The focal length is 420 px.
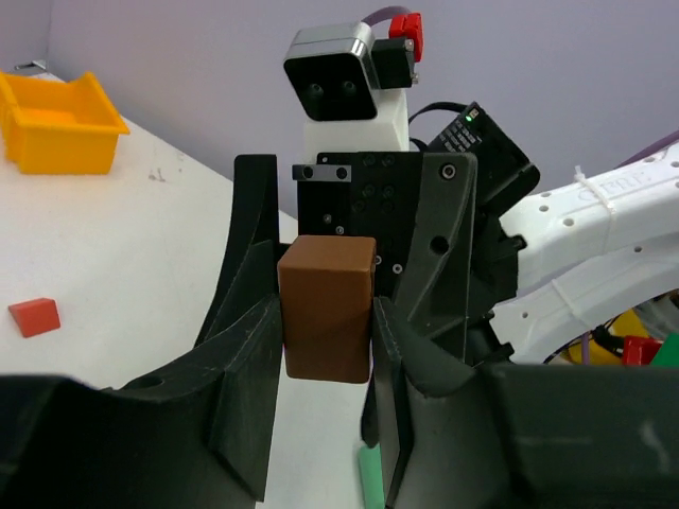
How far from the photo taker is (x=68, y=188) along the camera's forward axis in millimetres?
515

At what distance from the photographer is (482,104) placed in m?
0.62

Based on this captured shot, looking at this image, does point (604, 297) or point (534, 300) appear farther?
point (534, 300)

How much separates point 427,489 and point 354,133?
18.4cm

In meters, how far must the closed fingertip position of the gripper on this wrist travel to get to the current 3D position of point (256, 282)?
0.07

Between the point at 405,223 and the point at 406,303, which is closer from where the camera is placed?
the point at 406,303

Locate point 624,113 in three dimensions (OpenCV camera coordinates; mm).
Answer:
(405, -209, 594)

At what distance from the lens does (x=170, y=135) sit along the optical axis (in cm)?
71.0

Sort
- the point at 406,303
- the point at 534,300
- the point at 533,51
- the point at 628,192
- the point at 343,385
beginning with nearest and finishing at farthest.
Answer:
the point at 406,303 → the point at 628,192 → the point at 534,300 → the point at 343,385 → the point at 533,51

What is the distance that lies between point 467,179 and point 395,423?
0.13 m

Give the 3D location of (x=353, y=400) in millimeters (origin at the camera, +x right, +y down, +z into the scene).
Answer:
(10, 178, 514)

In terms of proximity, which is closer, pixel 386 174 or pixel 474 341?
pixel 386 174

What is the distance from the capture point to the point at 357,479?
1.442 ft

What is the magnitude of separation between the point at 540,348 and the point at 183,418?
450 mm

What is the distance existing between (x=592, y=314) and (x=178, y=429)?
1.480 feet

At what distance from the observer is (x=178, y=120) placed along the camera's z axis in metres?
0.69

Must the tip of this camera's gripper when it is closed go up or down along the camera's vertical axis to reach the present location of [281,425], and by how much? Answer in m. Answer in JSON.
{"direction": "down", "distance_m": 0.156}

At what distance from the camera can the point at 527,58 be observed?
57.7 cm

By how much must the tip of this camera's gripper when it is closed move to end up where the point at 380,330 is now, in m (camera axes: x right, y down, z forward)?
(0.017, -0.005, -0.038)

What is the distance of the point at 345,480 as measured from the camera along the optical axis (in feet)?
1.42

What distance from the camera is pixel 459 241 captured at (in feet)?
0.62

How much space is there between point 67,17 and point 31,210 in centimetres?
38.0

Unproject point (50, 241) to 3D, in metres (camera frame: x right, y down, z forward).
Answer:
(-0.325, -0.018, 0.450)

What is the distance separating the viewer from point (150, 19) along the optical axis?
0.62 m

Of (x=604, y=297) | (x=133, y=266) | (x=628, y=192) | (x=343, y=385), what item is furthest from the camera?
(x=343, y=385)

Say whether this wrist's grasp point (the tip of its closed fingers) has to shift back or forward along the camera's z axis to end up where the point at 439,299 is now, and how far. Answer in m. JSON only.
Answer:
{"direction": "forward", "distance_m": 0.040}

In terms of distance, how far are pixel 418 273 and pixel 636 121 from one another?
1.995ft
